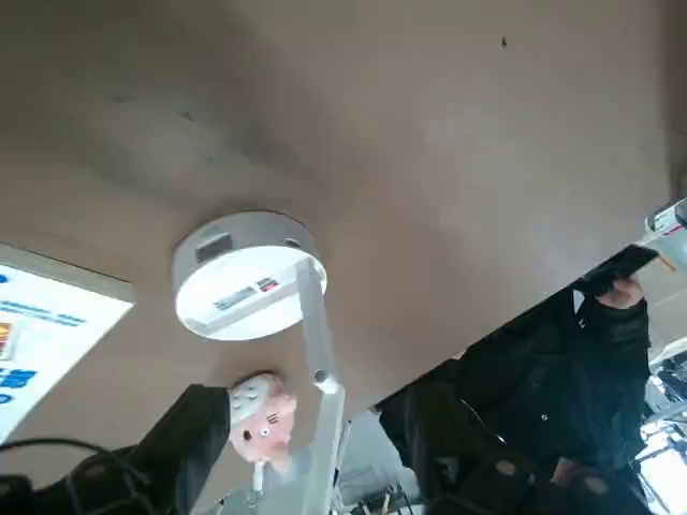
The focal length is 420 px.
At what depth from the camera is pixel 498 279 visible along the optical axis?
1.701 ft

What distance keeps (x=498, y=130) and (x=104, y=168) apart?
28.0 cm

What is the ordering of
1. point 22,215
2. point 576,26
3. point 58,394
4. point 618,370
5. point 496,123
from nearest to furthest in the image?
point 22,215
point 576,26
point 496,123
point 58,394
point 618,370

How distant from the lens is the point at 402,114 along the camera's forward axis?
0.935 ft

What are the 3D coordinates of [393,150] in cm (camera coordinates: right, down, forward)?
(3.4, -8.2, 30.6)

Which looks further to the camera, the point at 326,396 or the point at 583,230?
the point at 583,230

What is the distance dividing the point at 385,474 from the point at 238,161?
4.905 m

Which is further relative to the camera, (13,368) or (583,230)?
(583,230)

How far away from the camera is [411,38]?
0.808ft

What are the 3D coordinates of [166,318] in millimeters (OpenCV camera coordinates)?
(-157, 49, 362)

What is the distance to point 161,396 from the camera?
1.494ft

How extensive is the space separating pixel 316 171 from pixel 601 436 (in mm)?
959

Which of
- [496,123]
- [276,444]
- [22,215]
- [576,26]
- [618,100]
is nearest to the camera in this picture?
[22,215]

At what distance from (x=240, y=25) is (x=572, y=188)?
0.358 m

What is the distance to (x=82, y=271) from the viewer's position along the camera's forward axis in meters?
0.288

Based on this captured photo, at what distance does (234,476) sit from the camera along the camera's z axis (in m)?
0.744

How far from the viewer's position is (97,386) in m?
0.403

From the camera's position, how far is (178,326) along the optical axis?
1.234ft

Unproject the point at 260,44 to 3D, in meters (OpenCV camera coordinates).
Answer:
(-0.046, -0.116, 0.221)

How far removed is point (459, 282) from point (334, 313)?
0.510 ft

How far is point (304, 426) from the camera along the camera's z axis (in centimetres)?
67.1

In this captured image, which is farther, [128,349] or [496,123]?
[128,349]

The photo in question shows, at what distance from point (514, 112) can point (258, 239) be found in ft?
0.714
